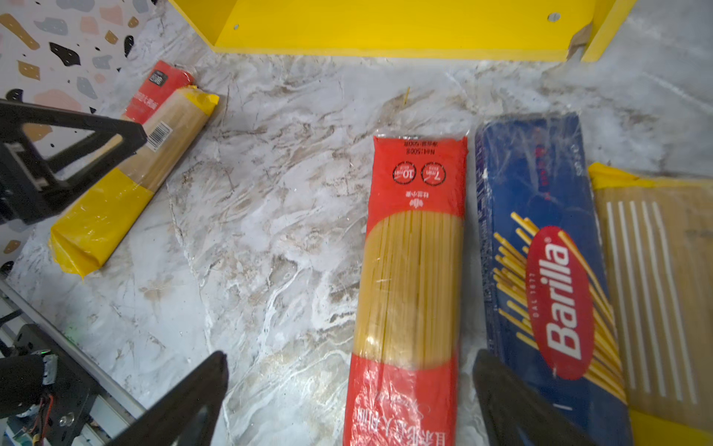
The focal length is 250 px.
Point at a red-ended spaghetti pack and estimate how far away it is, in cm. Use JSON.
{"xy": [402, 400], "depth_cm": 17.3}
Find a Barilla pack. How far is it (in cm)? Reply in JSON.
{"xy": [548, 307], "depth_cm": 15.2}
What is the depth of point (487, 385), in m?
0.085
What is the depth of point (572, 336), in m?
0.143
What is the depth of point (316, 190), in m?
0.280
